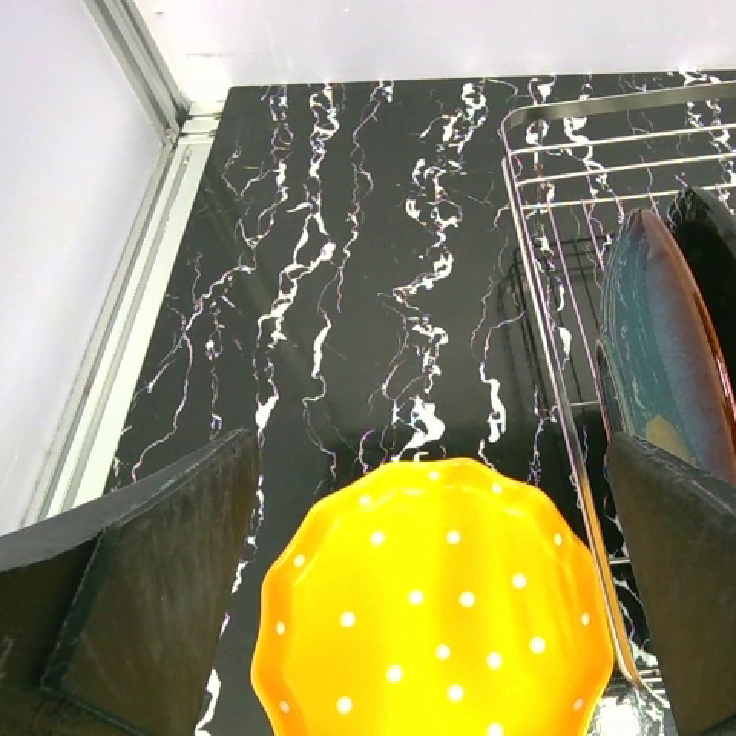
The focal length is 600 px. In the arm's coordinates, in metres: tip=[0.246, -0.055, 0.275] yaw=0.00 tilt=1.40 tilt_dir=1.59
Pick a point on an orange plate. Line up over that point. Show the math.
Orange plate: pixel (434, 604)
Going straight down, the gripper lands at: (463, 605)
Error right in the picture ≈ -0.017 m
Error up in the picture ≈ 0.001 m
Picture right, in the arm's axes = (cos(yaw), sin(yaw)) = (cos(0.00), sin(0.00)) = (1.000, 0.000)
Picture up, in the arm's axes = (-sin(yaw), cos(yaw)) = (0.000, 1.000)
Move = error right × picture right + error up × picture up = -0.017 × (1.000, 0.000) + 0.001 × (0.000, 1.000) = (-0.017, 0.001) m
Goal = tip + move = (0.246, -0.055) + (-0.017, 0.001) = (0.229, -0.054) m
Distance to move = √((-0.017)² + 0.001²) = 0.017 m
Lined up to begin with (within 0.02 m)? 0.017 < 0.02, so yes
